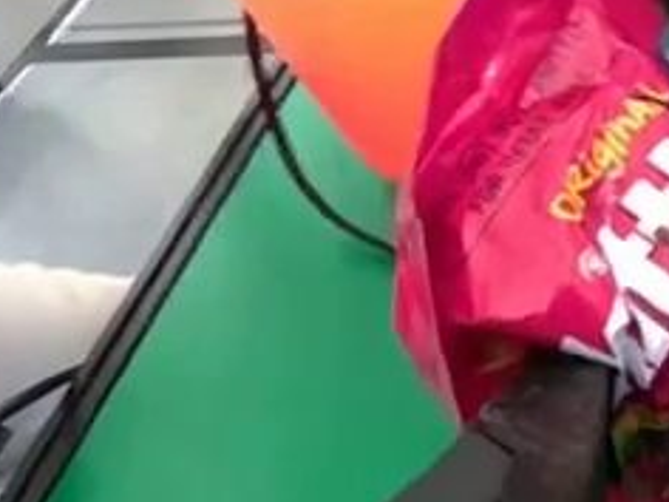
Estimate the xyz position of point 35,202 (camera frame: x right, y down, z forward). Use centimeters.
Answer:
(-62.6, -10.9, 218.3)

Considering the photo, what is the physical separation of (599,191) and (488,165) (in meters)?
0.013

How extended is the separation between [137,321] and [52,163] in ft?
6.315

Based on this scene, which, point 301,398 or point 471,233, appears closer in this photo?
point 471,233

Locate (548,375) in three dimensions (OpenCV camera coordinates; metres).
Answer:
(0.020, 0.012, 0.084)

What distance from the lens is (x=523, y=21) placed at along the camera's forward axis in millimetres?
104

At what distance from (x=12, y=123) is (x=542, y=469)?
252.6cm

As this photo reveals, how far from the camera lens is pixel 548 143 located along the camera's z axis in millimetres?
98

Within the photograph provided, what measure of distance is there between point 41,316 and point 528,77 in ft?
2.345

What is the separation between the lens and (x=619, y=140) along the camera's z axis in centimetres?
9.6

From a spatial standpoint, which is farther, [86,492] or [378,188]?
[378,188]

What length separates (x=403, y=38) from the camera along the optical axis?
30.1 centimetres

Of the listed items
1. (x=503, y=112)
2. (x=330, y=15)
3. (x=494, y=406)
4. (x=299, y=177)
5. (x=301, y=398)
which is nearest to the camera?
(x=494, y=406)

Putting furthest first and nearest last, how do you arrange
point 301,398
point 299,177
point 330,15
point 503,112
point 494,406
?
1. point 299,177
2. point 301,398
3. point 330,15
4. point 503,112
5. point 494,406

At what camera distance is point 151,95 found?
90.43 inches

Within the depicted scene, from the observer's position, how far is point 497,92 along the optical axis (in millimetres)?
102

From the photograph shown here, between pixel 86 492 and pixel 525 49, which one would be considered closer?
pixel 525 49

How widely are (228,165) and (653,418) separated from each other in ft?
1.311

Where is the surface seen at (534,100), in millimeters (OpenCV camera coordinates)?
(22, -17, 101)

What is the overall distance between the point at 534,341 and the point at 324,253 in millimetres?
318

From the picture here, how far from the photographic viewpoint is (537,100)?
0.331ft

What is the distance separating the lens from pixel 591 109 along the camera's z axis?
0.098 meters

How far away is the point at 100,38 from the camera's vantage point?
2577 millimetres
